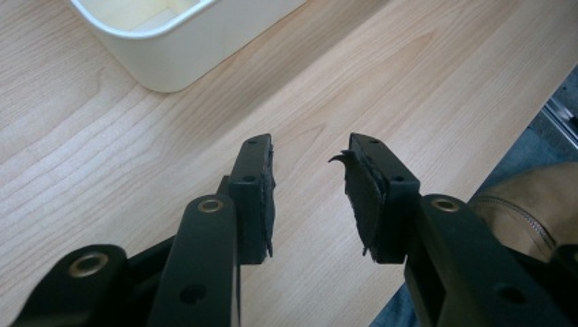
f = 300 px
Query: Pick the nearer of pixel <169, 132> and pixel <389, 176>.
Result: pixel <389, 176>
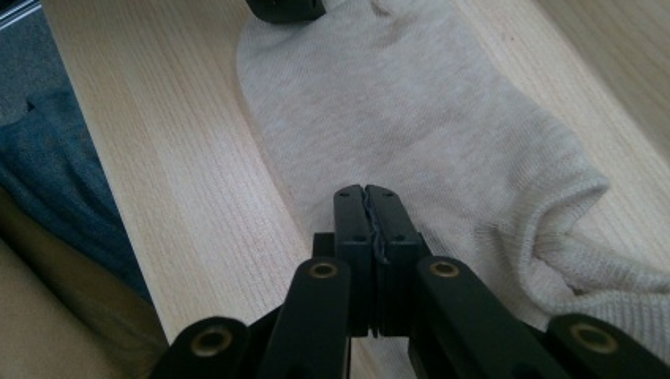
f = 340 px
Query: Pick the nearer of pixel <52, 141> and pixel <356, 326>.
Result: pixel <356, 326>
